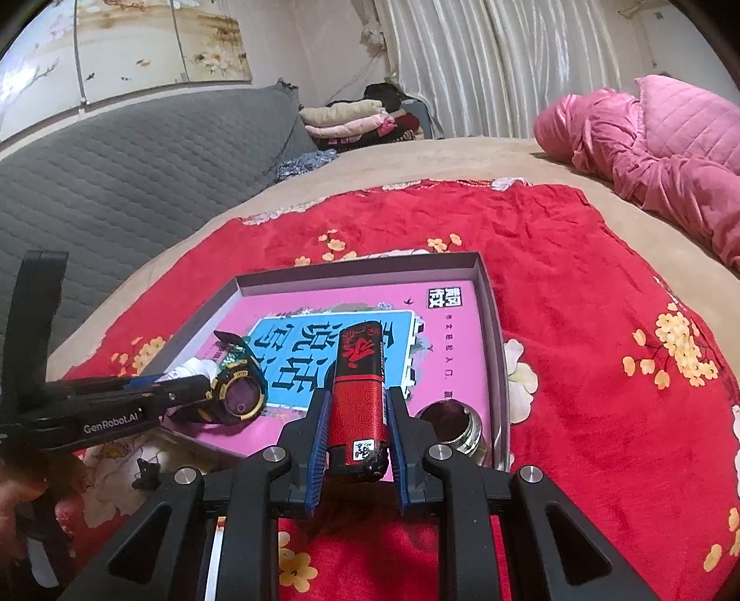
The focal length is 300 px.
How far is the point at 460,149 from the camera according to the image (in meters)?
1.076

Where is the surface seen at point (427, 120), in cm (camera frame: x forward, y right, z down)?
(222.8, 50.9, -158.0)

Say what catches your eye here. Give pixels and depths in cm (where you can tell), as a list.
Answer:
- grey headboard (101, 183)
- black clip (146, 471): 16.2 cm

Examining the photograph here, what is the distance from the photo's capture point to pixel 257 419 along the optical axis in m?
0.193

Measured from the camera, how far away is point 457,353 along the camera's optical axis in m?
0.212

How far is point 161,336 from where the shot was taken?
12.71 inches

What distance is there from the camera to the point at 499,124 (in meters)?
2.088

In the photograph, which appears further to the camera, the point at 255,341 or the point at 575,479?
the point at 255,341

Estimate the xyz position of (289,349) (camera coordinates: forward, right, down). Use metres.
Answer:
(0.255, -0.071, 0.043)

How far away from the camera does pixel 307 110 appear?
5.326 ft

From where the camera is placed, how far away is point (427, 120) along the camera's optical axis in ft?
7.315

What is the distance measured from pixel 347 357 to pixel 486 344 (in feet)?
0.414

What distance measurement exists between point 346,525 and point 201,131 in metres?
1.287

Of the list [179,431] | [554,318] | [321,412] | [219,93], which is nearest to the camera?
[321,412]

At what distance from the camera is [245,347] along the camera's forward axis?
23.4cm

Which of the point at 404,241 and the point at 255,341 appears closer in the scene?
the point at 255,341

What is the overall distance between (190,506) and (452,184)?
63.5 centimetres

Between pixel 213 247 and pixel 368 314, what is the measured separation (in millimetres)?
477
